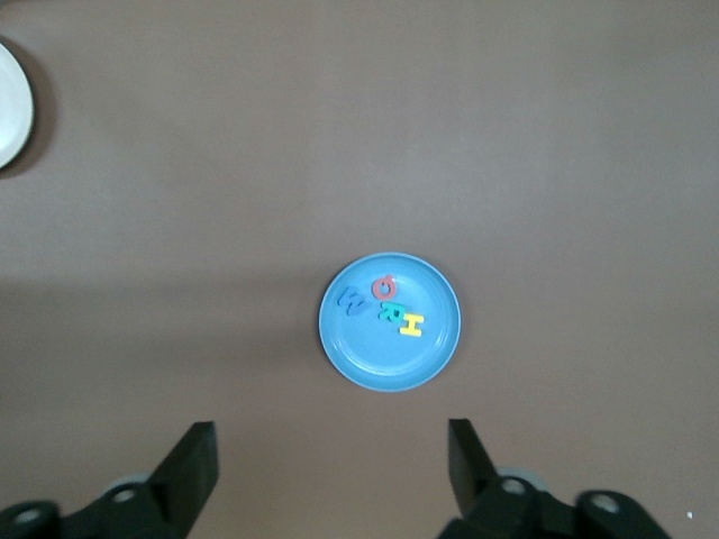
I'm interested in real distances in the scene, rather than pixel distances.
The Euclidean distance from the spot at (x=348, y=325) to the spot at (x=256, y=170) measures 252 mm.
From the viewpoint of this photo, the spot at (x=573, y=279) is 621 mm away.
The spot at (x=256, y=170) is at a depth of 603 mm.
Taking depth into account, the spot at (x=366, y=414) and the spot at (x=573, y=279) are 358 mm apart.
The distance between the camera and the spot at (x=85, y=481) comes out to 647 mm.
